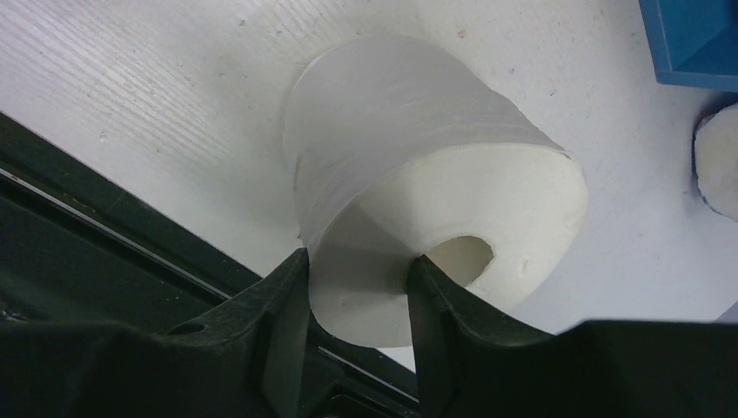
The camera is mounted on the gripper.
What distance separates pixel 190,197 from pixel 542,299, in inches? Format: JSON
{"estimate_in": 11.8}
Could you tell me how far apart pixel 261,235 and pixel 157,55 really are, in inches? Format: JSON
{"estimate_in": 4.4}
Find how much deeper pixel 542,299 is than pixel 488,286 in this image. Report lengths in inches. Format: JSON
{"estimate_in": 7.3}
What's the z-distance of pixel 678,305 from the camera, in inches? Format: JSON
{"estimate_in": 16.1}
